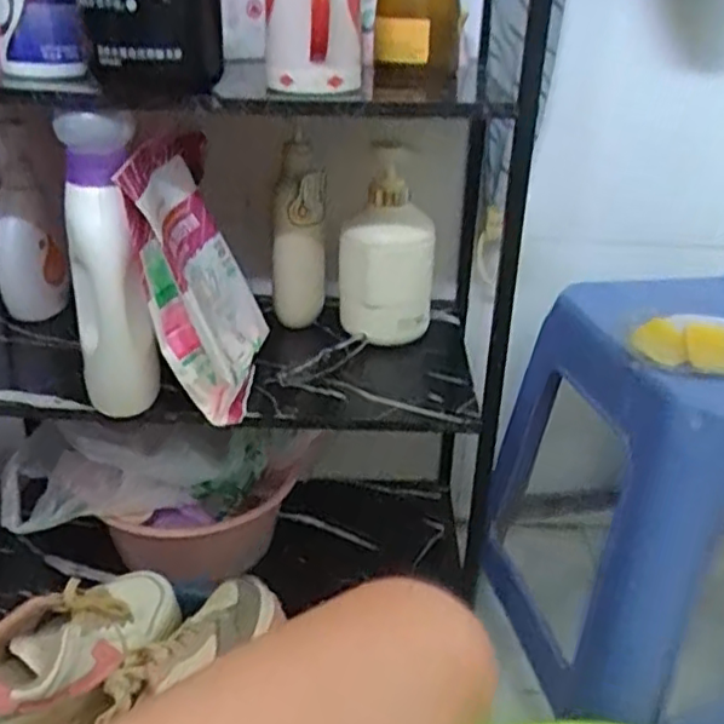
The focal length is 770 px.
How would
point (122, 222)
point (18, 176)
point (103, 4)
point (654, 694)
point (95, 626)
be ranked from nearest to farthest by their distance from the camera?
point (103, 4)
point (122, 222)
point (95, 626)
point (18, 176)
point (654, 694)

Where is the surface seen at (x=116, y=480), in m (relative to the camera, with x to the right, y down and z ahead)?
(-0.270, 0.130, 0.841)

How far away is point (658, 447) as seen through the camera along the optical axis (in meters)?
0.81

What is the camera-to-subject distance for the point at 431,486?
106.9 cm

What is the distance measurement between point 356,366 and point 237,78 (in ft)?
1.03

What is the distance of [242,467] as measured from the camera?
869 millimetres

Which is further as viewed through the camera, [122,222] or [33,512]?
[33,512]

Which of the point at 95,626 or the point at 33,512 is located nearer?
the point at 95,626

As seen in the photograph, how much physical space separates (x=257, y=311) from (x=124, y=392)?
0.584 feet

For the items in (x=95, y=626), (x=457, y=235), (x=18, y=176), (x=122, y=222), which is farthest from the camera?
(x=457, y=235)

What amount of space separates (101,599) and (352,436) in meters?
0.47

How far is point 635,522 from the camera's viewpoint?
36.68 inches

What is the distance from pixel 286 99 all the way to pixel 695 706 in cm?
87.4

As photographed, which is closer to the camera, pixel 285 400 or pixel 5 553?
pixel 285 400

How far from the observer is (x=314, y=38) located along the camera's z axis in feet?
1.73

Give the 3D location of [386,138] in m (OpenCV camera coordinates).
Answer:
(0.023, -0.211, 0.723)

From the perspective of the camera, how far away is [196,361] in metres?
0.68

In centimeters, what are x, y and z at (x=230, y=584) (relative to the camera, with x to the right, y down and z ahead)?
(-13.5, 22.8, 78.6)

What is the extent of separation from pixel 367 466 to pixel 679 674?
1.625 ft

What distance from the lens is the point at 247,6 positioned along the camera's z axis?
27.09 inches

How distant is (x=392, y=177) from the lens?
29.85 inches

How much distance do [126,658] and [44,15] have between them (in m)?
0.55

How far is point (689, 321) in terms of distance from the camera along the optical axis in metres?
0.64
